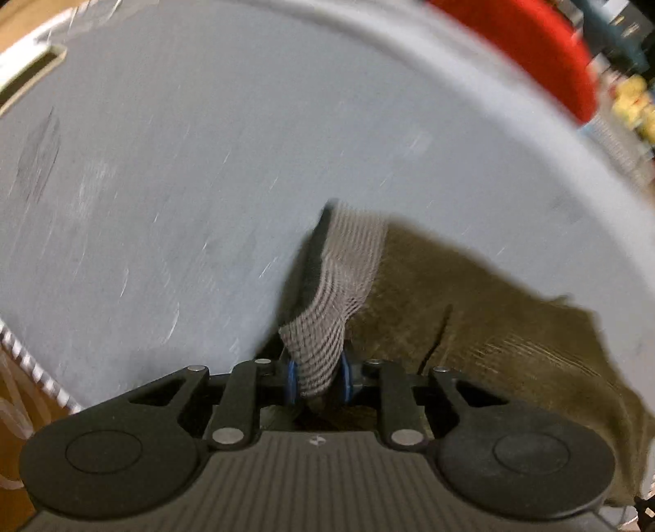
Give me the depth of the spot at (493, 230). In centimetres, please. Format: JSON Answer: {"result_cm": 32.6}
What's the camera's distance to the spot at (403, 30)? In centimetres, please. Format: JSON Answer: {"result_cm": 43.0}
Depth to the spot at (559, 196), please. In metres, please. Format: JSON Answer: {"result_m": 0.417}
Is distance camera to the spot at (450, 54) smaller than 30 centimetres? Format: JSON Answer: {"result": false}
